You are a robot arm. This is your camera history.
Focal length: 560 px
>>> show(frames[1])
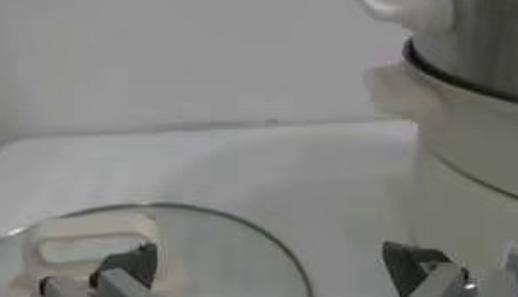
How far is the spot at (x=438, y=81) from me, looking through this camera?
About 34.1 cm.

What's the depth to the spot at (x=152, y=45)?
About 65.7 cm.

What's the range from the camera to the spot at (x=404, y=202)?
About 50.9 cm.

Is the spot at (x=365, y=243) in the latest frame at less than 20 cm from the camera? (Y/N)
N.

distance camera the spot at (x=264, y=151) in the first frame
About 62.8 cm.

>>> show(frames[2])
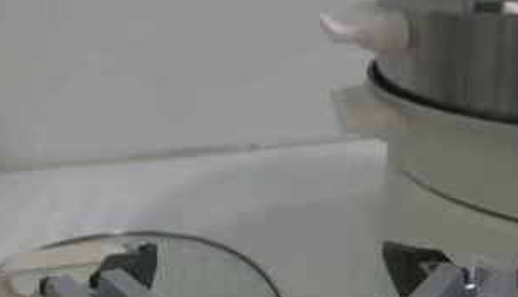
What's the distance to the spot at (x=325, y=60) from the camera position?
About 67.3 cm.

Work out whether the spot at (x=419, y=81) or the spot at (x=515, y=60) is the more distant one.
The spot at (x=419, y=81).

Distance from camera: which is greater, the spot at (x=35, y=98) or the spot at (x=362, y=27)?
The spot at (x=35, y=98).

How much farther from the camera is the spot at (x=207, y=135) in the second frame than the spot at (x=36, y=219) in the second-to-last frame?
19.4 cm.

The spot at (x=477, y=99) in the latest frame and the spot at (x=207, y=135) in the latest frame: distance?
About 43.3 cm.

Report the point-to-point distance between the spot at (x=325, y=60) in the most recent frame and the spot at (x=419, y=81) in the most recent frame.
About 34.2 cm.

